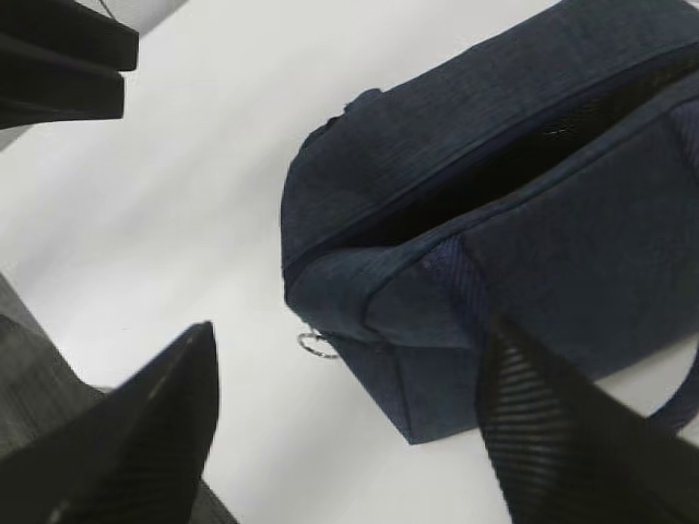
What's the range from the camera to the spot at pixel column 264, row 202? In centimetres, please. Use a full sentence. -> Seen from the camera, the spot at pixel column 264, row 202 lies at a depth of 51.2cm.
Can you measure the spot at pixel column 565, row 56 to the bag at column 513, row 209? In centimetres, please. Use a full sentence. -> The actual distance between the spot at pixel column 565, row 56 and the bag at column 513, row 209 is close to 9.9cm.
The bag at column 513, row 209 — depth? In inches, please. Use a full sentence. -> The range from the camera to the bag at column 513, row 209 is 7.8in.
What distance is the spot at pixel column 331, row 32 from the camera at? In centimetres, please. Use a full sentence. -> The z-distance from the camera to the spot at pixel column 331, row 32 is 65.7cm.
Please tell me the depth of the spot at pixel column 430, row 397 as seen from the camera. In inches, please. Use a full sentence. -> Measured from the camera, the spot at pixel column 430, row 397 is 11.7in away.
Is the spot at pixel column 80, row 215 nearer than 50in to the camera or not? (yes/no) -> Yes
